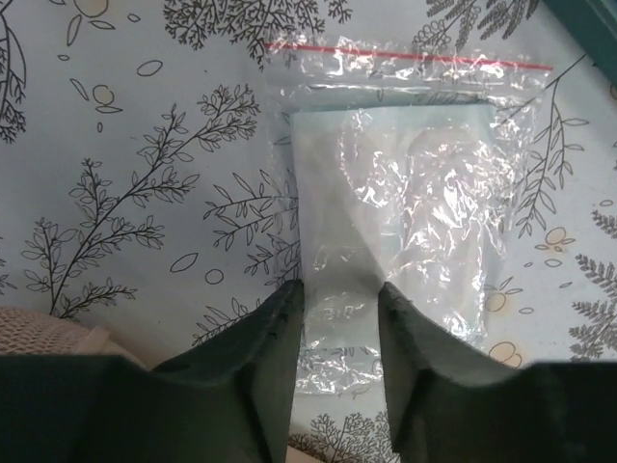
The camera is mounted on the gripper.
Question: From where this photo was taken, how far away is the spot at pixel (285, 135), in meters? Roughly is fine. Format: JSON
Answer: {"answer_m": 0.14}

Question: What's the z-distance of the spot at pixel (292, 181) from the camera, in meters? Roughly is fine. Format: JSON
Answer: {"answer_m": 0.14}

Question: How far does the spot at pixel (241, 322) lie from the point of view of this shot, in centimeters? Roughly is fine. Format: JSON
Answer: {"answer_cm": 10}

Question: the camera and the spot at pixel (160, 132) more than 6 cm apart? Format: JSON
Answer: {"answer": true}

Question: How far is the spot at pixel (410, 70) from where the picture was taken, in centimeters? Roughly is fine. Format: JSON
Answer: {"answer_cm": 13}

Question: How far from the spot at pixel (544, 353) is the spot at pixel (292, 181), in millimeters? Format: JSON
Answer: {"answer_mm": 127}

